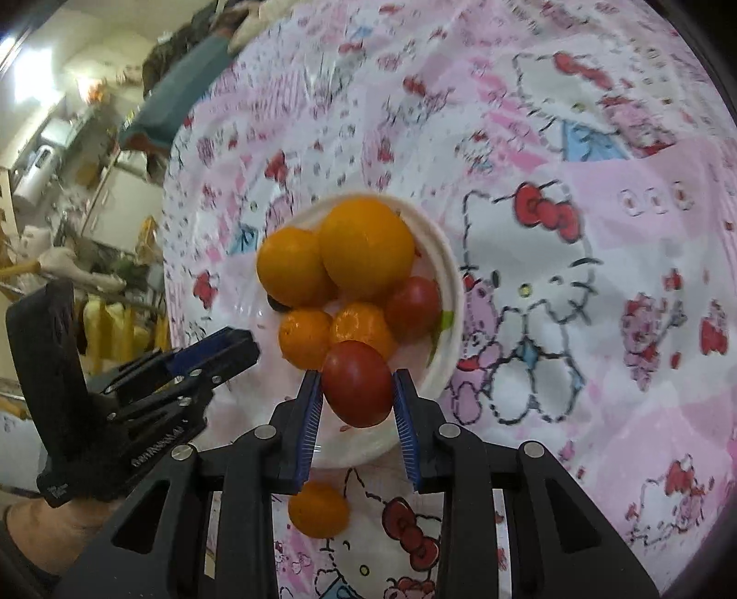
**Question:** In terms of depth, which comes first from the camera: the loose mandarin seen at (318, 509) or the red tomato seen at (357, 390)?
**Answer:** the red tomato

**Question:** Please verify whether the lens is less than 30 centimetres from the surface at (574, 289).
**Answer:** yes

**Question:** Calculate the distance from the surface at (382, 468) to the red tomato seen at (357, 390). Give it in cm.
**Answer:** 8.5 centimetres

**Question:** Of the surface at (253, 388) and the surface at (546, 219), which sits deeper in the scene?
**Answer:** the surface at (253, 388)

